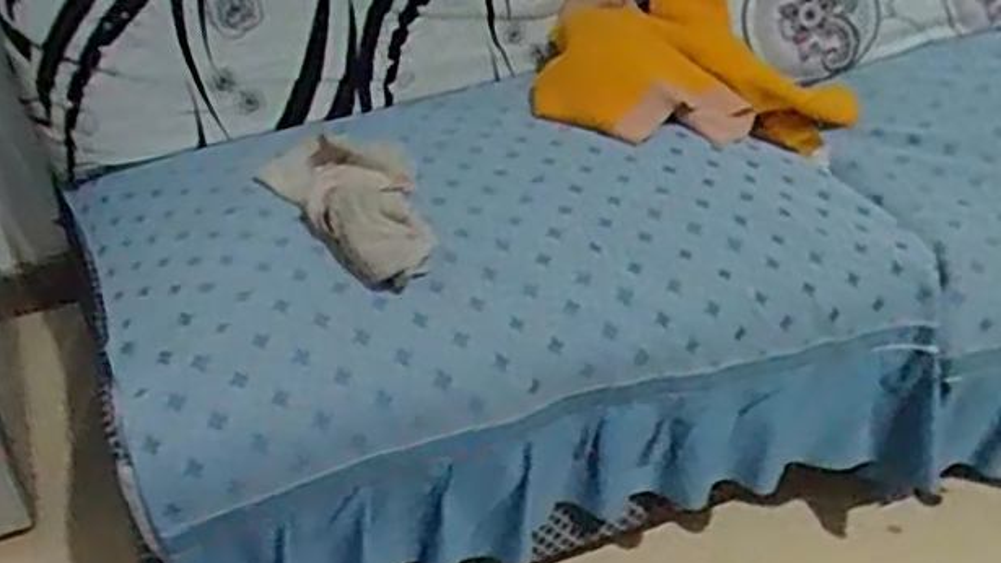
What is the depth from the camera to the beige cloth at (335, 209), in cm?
114.0
